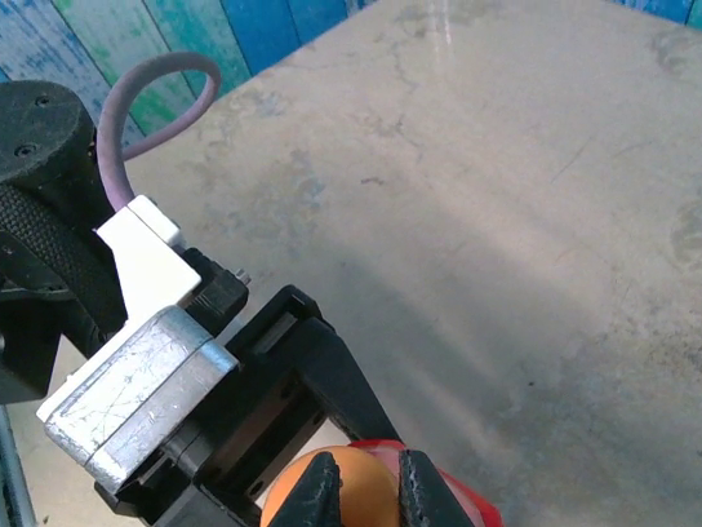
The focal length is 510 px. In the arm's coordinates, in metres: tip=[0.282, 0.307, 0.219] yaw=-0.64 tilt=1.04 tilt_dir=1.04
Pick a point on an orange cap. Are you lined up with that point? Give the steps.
Orange cap: at (369, 510)
Where the gripper would land if it went straight down: (375, 485)
Gap right in the image ≈ -0.001 m
Gap up in the image ≈ -0.005 m
Image right, in the arm's axes = (cos(yaw), sin(yaw)) = (cos(-0.64), sin(-0.64)) = (0.802, -0.597)
Image up, in the arm's axes = (-sin(yaw), cos(yaw)) = (0.597, 0.802)
Move = gap right · image right + gap up · image up = -0.001 · (0.802, -0.597) + (-0.005) · (0.597, 0.802) = (-0.004, -0.003) m
Goal = tip + move = (0.282, 0.307) + (-0.004, -0.003) = (0.278, 0.304) m
Length of the move = √((-0.004)² + (-0.003)²) = 0.005 m
Lined up (within 0.02 m)? 0.005 < 0.02, so yes
